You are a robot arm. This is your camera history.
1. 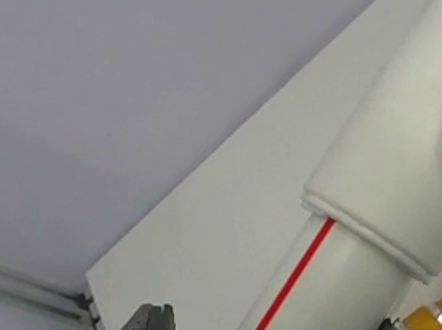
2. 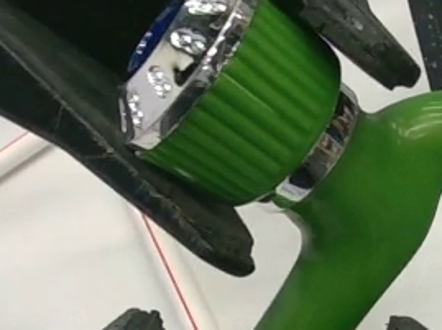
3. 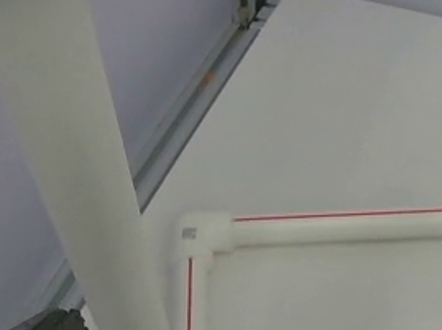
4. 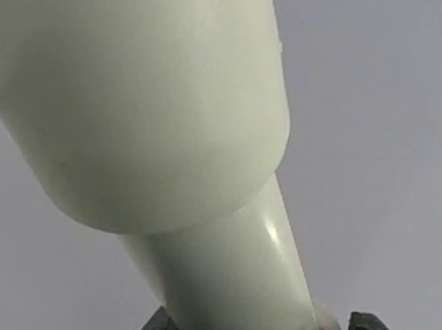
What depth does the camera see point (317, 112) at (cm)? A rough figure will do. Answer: Approximately 63 centimetres.
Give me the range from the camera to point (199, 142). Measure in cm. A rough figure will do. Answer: Roughly 8 centimetres from the viewpoint.
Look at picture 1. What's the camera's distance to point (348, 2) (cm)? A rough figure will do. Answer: Depth: 67 centimetres.
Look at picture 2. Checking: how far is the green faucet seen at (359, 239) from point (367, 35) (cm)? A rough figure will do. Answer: approx 4 centimetres
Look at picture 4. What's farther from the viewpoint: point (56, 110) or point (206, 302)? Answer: I think point (206, 302).
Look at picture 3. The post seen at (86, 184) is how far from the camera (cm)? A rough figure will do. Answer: About 17 centimetres.
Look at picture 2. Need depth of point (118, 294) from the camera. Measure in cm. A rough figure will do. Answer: 56 centimetres.
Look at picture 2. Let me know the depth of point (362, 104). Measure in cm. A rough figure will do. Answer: About 58 centimetres.
